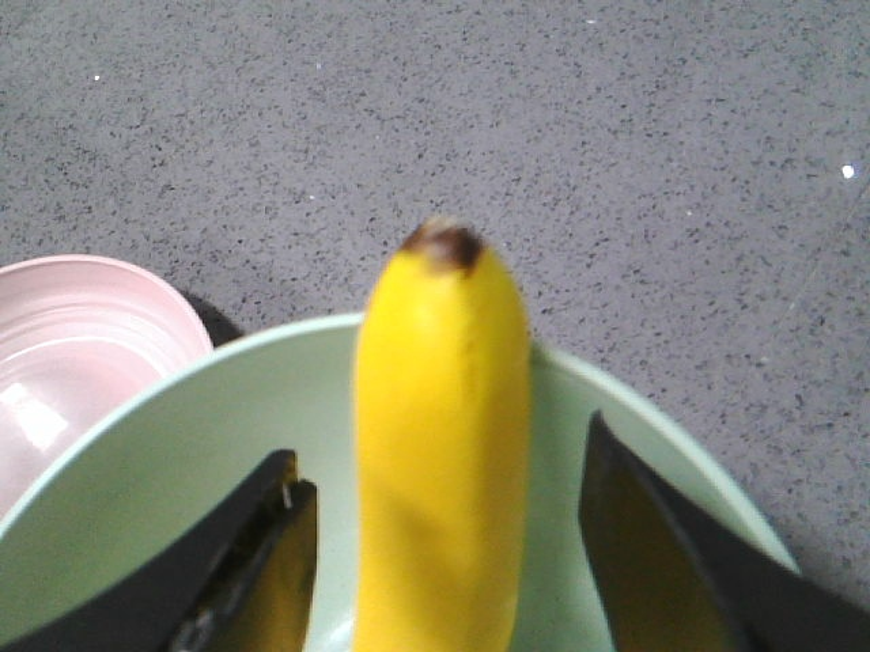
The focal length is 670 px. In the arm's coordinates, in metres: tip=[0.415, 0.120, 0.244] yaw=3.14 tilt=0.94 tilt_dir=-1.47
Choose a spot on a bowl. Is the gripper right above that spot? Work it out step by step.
Bowl: at (152, 467)
Spot straight below the gripper: (472, 543)
Offset right in the image ~ -0.090 m
Offset up in the image ~ 0.029 m
Image right, in the arm's axes = (cos(yaw), sin(yaw)) = (cos(3.14), sin(3.14)) = (-1.000, 0.002)
Image up, in the arm's axes = (-sin(yaw), cos(yaw)) = (-0.002, -1.000)
Move = offset right * image right + offset up * image up = -0.090 * (-1.000, 0.002) + 0.029 * (-0.002, -1.000) = (0.090, -0.029) m
New position = tip + move = (0.415, 0.120) + (0.090, -0.029) = (0.505, 0.091) m
Length of the move = sqrt(0.090**2 + (-0.029)**2) = 0.095 m
Lined up (within 0.02 m)? 0.095 >= 0.02, so no
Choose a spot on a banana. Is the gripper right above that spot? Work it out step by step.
Banana: at (442, 404)
Spot straight below the gripper: (472, 543)
Offset right in the image ~ -0.002 m
Offset up in the image ~ 0.020 m
Image right, in the arm's axes = (cos(yaw), sin(yaw)) = (cos(3.14), sin(3.14)) = (-1.000, 0.002)
Image up, in the arm's axes = (-sin(yaw), cos(yaw)) = (-0.002, -1.000)
Move = offset right * image right + offset up * image up = -0.002 * (-1.000, 0.002) + 0.020 * (-0.002, -1.000) = (0.002, -0.020) m
New position = tip + move = (0.415, 0.120) + (0.002, -0.020) = (0.417, 0.100) m
Length of the move = sqrt(0.002**2 + (-0.020)**2) = 0.02010 m
Lined up (within 0.02 m)? 0.02010 >= 0.02, so no
